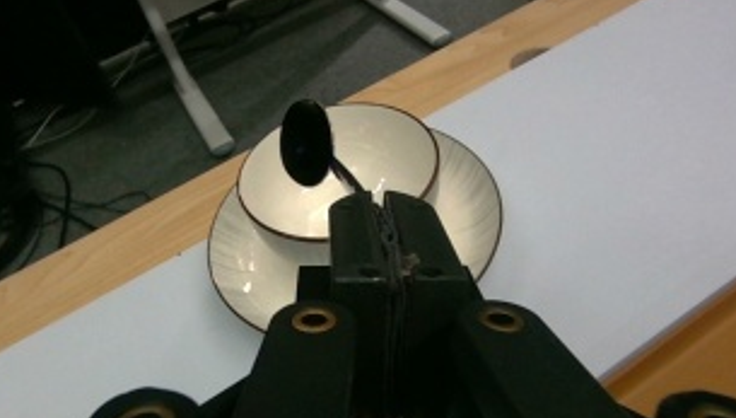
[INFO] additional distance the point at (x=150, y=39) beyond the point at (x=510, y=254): 1.586 m.
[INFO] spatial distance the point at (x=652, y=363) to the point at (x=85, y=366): 0.321 m.
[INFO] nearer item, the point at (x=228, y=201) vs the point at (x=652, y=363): The point at (x=652, y=363).
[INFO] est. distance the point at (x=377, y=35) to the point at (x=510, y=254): 1.576 m.
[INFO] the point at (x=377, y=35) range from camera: 1.776 m.
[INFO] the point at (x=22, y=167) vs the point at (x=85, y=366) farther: The point at (x=22, y=167).
